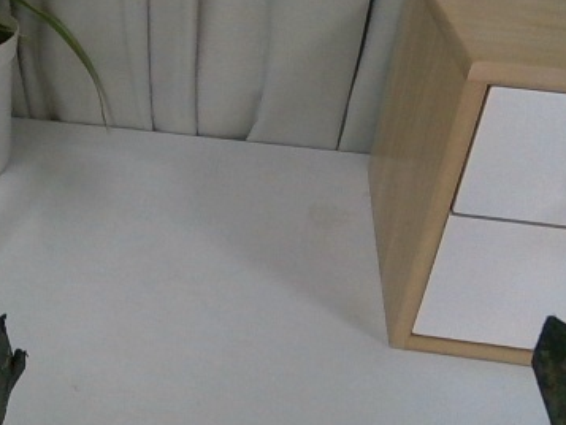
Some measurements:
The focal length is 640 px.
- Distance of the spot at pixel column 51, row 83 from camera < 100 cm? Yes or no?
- Yes
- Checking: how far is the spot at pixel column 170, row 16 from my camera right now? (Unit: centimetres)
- About 61.4 cm.
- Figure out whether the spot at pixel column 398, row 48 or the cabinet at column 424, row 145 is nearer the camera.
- The nearer one is the cabinet at column 424, row 145.
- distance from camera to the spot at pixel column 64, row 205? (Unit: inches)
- Approximately 22.2 in.
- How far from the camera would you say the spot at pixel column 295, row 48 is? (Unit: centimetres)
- Looks like 62.8 cm.
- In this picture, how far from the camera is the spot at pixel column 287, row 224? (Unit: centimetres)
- The camera is 57.8 cm from the spot at pixel column 287, row 224.
